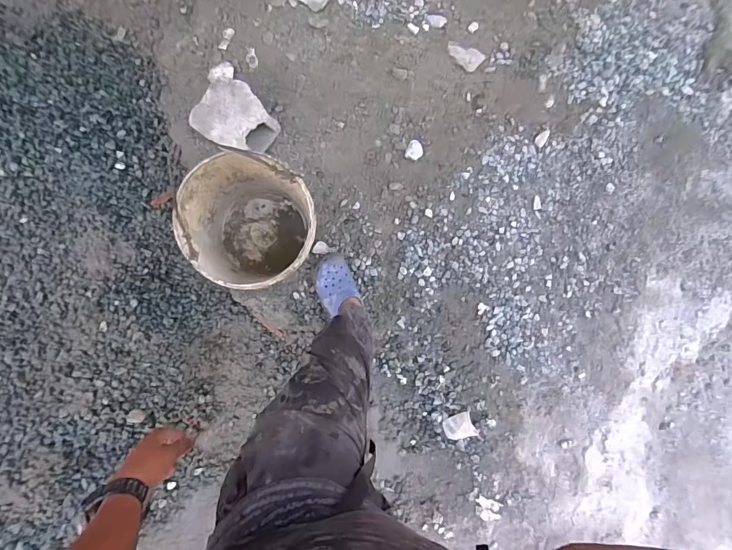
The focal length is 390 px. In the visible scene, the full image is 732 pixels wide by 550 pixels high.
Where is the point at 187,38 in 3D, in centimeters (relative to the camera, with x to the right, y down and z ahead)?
(-56.1, -74.0, 122.4)

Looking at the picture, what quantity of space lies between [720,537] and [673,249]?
0.932 meters

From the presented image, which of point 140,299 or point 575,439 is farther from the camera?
point 575,439

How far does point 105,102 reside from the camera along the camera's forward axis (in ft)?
3.939

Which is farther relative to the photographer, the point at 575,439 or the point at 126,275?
the point at 575,439

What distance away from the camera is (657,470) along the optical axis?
4.194 feet

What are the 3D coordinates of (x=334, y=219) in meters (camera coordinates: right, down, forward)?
(-0.100, -0.174, 1.231)

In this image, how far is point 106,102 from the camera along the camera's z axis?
3.939 ft

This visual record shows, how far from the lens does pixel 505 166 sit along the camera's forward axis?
1257 millimetres

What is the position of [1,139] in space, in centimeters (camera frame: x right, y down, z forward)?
(-105.9, -39.3, 113.5)

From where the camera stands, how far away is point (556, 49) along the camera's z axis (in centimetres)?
123.5

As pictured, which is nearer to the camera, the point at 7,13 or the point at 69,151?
the point at 69,151

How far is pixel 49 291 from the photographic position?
3.758 ft

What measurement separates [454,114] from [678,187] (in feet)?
2.514

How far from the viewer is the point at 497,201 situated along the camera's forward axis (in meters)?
1.265

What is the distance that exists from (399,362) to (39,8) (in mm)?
1677

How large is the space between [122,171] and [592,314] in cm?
155.6

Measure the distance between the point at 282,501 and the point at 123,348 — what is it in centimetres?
87.0

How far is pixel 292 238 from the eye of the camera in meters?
1.190

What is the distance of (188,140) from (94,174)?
0.949 feet

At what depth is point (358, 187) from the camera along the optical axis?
1.233 metres
